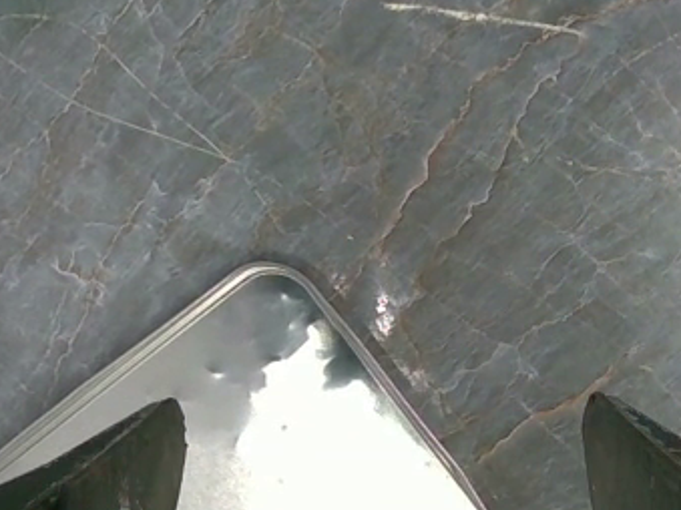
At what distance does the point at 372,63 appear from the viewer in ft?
0.90

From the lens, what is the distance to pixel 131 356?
0.29 metres

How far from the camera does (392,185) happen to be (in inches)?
10.94

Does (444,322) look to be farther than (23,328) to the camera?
No

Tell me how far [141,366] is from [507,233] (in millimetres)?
142

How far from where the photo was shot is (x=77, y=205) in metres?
0.29

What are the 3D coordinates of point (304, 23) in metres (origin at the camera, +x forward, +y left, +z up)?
(0.278, 0.012, 0.079)

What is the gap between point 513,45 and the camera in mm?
269

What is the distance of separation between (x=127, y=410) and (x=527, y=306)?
0.501ft

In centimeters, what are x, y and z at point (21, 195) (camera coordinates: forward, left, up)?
(29.8, 11.6, 2.1)

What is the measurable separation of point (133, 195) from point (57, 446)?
0.10 metres

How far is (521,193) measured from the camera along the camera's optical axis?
27.1 cm

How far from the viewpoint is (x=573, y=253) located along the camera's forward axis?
0.27 metres

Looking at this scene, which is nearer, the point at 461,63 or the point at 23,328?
the point at 461,63

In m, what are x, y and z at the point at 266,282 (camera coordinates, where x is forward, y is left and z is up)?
(0.286, 0.026, -0.010)

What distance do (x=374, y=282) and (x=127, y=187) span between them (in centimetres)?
9.5

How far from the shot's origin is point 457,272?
27.7cm

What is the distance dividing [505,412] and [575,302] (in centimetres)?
4.7

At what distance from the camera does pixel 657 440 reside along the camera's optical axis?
11.2 cm

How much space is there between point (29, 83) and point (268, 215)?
0.323ft
